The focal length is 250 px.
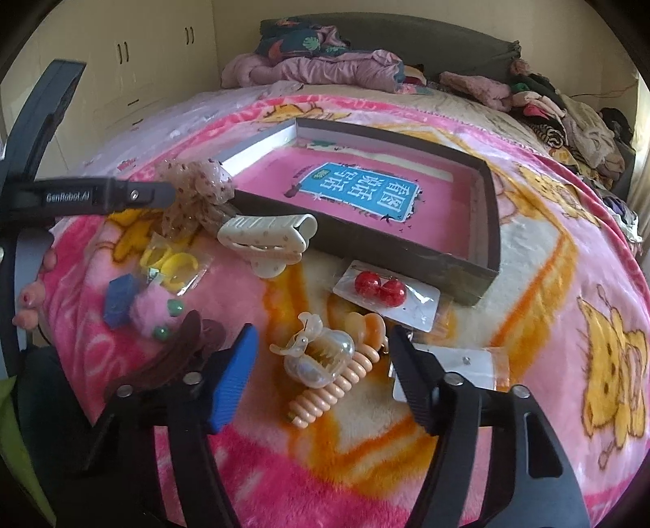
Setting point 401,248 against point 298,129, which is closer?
point 401,248

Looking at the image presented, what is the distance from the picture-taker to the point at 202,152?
0.36 meters

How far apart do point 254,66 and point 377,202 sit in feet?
5.00

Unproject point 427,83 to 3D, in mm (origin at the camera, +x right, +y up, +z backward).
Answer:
(734, 1283, -1281)

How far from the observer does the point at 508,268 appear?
184 mm

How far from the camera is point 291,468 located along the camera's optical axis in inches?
4.09

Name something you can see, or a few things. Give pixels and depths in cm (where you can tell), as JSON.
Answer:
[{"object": "peach coil clip", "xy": [337, 390], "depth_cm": 12.5}, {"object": "white card", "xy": [479, 362], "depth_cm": 12.4}, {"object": "brown hair clip", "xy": [175, 358], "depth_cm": 13.7}, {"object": "pink book", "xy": [358, 191], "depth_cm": 25.4}, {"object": "pink cartoon blanket", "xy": [569, 252]}, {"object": "shallow box", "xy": [479, 244], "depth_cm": 19.6}]

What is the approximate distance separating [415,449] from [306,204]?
0.23m

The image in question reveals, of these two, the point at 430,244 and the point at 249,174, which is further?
the point at 249,174

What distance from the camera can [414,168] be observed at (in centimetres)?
30.2

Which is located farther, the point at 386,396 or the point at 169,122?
the point at 169,122

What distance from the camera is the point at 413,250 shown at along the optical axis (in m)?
0.16

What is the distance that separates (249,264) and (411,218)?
15.6cm

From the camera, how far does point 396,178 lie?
0.28 meters

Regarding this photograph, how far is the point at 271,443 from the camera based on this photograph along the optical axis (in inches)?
4.49

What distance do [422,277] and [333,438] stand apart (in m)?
0.12

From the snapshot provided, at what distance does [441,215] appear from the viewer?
234 millimetres

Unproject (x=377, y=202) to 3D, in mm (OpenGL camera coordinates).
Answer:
(55, 65, -242)
